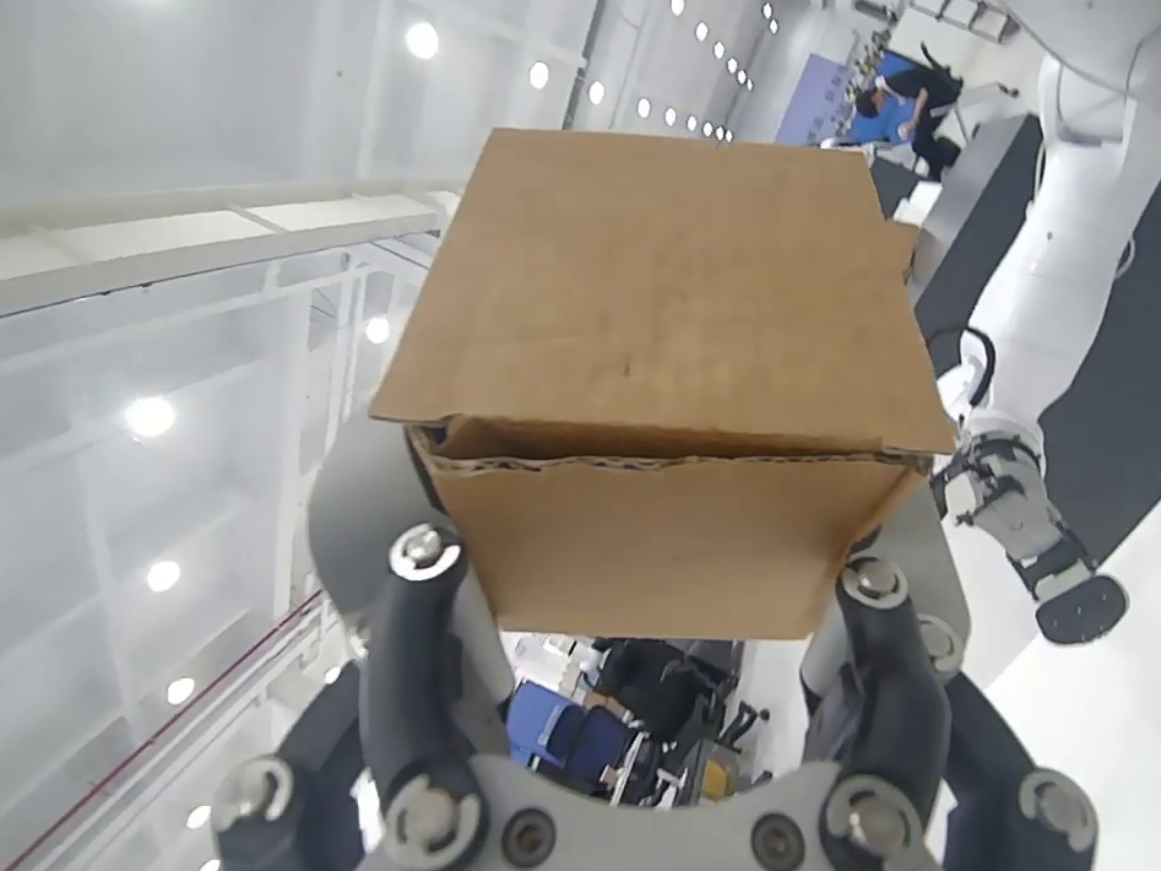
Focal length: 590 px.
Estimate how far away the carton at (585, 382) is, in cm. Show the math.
True size ≈ 8.0 cm
Endpoints: (383, 377), (939, 392)
Apparent size = √((939 − 383)² + (392 − 377)²) = 556 px
Distance from the camera = focal length × true size ÷ apparent size = 590 × 8.0 ÷ 556 = 8.5 cm
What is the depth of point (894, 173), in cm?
359.5
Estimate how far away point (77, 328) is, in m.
4.770
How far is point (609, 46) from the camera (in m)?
7.322
